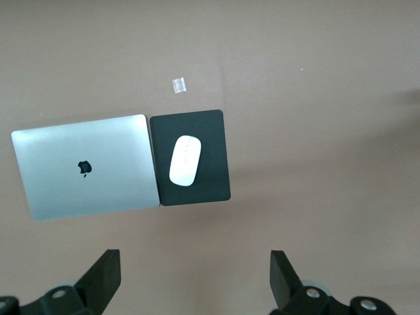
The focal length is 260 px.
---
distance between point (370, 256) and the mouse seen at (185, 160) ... 0.503 m
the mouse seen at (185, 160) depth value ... 0.554 m
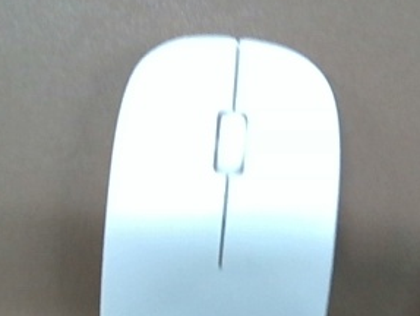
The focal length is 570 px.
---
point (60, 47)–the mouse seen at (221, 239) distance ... 0.070 m
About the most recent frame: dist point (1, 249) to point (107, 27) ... 0.070 m
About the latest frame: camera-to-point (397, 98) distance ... 0.159 m
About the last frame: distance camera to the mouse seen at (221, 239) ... 0.137 m
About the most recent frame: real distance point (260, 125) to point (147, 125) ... 0.027 m
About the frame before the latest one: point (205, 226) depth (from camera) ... 0.601 m
